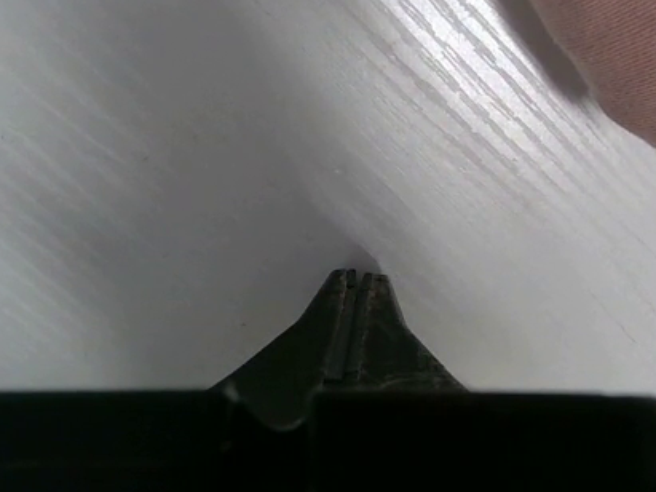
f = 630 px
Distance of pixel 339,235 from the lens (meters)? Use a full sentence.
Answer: In camera coordinates, pixel 339,235 has a depth of 0.145 m.
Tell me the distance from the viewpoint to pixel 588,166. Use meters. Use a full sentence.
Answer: Pixel 588,166 has a depth from the camera of 0.139 m.
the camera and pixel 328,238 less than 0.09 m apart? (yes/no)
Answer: no
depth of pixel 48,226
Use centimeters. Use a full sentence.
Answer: From where the picture was taken, pixel 48,226 is about 14.3 cm away.
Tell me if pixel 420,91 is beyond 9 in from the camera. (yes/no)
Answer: no
